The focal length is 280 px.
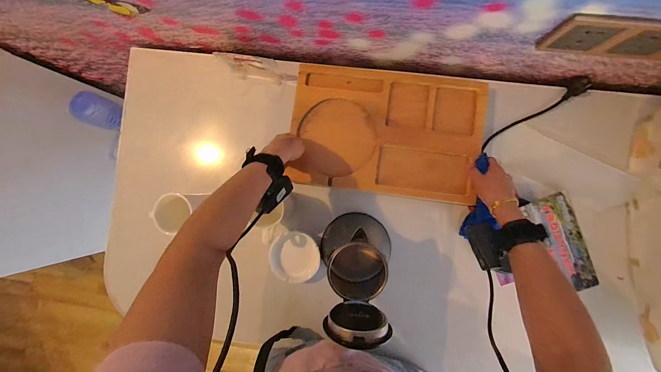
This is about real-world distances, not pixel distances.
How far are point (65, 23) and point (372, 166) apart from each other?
707 mm

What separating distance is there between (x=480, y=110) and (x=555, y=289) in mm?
328

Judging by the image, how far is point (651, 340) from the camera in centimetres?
47.1

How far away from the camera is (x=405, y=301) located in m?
0.574

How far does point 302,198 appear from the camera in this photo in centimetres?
59.1

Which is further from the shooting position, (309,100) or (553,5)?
(309,100)

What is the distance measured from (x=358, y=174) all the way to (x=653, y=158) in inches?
21.03

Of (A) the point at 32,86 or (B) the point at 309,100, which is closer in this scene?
(B) the point at 309,100

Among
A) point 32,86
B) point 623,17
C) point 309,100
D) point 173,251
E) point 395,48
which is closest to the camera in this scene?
point 173,251

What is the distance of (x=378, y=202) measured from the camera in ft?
1.895

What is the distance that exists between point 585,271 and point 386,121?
47.6 centimetres

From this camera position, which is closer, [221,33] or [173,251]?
[173,251]

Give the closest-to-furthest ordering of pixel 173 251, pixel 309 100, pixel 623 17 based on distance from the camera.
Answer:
pixel 173 251 → pixel 623 17 → pixel 309 100

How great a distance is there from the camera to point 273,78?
0.592 meters

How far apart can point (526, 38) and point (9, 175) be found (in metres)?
1.274

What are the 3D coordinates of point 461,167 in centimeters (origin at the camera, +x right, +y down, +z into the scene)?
(24.6, -3.5, 53.1)

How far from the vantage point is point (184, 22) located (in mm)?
512

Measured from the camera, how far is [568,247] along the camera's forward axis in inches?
21.29

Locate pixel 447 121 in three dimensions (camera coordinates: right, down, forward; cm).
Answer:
(22.3, -12.2, 53.8)

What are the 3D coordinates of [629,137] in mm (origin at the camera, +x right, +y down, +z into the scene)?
(566, -91, 536)

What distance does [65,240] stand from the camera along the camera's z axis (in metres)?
0.954

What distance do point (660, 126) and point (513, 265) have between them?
41.4 cm

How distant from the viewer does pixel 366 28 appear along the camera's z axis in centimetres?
47.1
